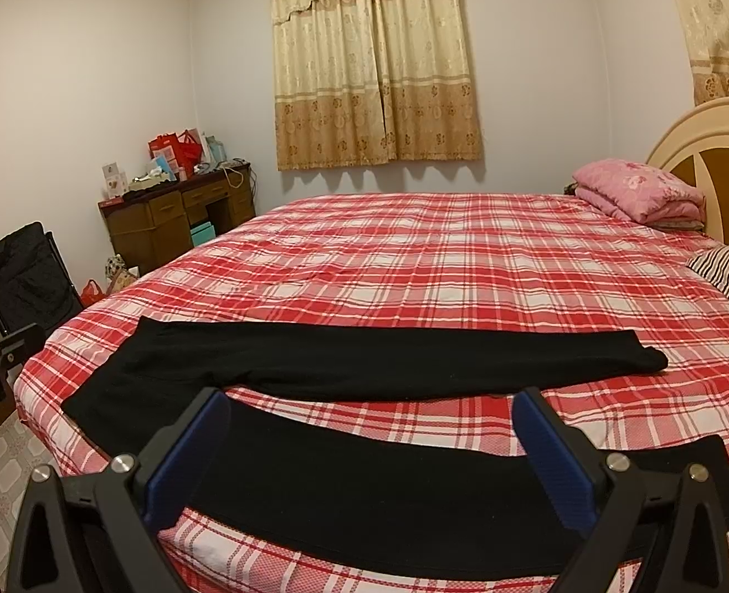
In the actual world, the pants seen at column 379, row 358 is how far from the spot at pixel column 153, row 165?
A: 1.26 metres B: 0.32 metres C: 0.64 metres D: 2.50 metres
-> D
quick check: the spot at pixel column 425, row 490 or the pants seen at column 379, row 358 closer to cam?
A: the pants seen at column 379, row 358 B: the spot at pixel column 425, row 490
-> B
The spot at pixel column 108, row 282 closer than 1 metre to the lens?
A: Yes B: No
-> B
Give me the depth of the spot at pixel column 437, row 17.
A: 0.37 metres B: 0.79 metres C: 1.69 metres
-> C
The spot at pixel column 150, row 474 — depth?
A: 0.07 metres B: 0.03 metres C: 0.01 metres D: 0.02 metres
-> A
